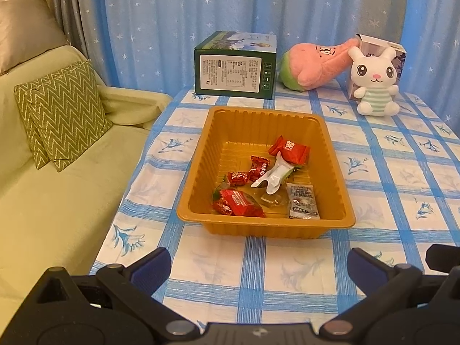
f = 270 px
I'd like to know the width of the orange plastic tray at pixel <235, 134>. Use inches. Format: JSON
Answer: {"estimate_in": 8.5}
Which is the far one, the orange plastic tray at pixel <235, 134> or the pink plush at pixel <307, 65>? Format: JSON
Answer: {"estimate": "pink plush"}
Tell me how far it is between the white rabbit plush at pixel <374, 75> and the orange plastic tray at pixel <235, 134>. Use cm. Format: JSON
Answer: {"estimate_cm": 38.8}
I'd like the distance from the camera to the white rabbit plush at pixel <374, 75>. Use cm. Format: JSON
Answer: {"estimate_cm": 59.8}
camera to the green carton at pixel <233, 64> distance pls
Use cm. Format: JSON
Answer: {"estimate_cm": 61.9}
